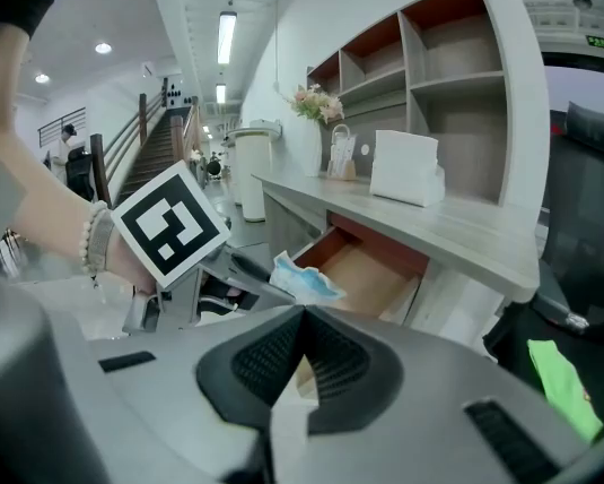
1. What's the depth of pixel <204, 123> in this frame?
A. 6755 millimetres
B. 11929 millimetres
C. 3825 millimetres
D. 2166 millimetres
C
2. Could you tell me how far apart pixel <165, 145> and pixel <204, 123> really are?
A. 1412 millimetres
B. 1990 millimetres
A
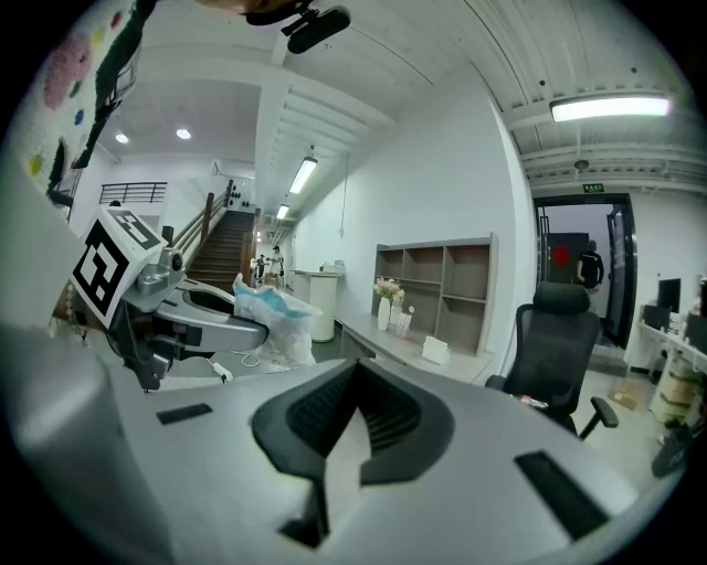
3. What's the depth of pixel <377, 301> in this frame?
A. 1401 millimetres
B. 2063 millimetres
A
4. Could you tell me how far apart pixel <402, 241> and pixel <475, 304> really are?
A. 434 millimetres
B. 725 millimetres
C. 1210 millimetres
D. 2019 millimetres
B
